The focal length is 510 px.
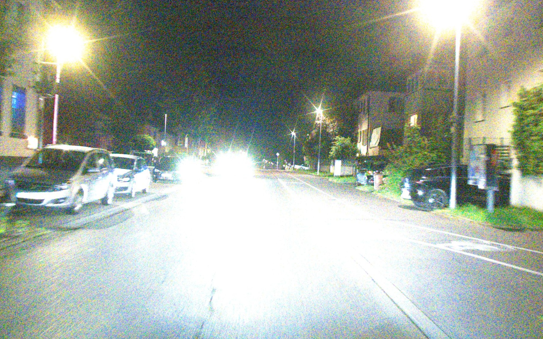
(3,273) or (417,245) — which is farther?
(417,245)

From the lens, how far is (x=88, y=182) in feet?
43.5

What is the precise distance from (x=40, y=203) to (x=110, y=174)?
3344mm

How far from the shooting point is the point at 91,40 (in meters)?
36.1

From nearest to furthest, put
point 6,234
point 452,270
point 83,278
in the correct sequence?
point 83,278 → point 452,270 → point 6,234

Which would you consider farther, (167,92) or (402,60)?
(402,60)

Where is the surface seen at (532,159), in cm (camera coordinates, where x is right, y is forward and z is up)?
(773, 1503, 27)

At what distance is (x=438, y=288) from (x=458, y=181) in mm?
10160

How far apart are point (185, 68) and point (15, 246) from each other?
1265 inches

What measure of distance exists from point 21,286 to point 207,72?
32563mm

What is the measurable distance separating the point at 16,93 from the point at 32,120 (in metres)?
1.57

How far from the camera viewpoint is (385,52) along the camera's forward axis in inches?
2009

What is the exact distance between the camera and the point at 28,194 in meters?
11.9

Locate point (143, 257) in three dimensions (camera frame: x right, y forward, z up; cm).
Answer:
(-194, 778, -127)

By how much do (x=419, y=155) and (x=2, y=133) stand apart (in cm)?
1610

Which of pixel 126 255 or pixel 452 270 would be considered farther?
pixel 126 255

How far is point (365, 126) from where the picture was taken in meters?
49.0

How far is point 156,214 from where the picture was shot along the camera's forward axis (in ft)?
44.3

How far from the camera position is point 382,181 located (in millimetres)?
24812

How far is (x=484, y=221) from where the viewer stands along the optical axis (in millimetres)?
12647

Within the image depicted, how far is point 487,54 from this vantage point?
22524 millimetres

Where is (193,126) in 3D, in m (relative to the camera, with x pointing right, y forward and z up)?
(-5.61, 37.00, 3.01)

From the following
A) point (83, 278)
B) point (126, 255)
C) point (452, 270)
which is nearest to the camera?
point (83, 278)
